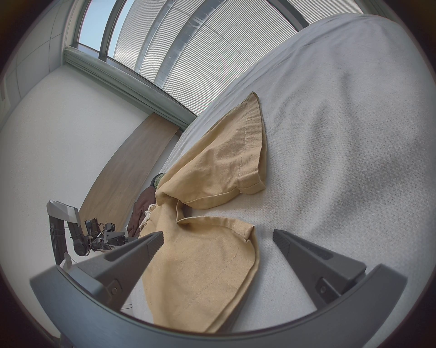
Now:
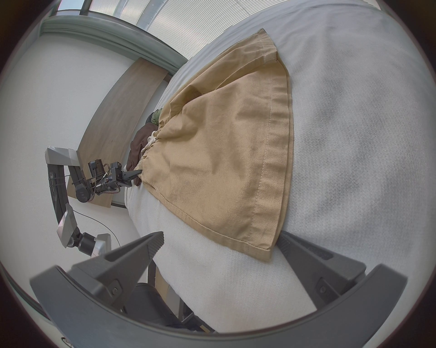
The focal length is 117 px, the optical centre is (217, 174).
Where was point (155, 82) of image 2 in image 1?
[166, 137]
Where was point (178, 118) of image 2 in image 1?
[161, 217]
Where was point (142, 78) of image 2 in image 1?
[154, 133]
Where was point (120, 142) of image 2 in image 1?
[128, 194]
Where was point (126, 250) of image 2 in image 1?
on the gripper
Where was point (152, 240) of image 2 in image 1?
on the gripper
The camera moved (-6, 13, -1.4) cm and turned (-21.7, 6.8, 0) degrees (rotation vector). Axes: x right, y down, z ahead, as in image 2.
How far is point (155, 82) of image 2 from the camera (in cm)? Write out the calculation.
Match in image 1: (166, 137)
Lens distortion: too large to triangulate
Depth by eye: about 93.1 cm
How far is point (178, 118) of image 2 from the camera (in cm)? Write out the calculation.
Match in image 1: (161, 217)
Lens distortion: too large to triangulate
Depth by eye: about 24.3 cm
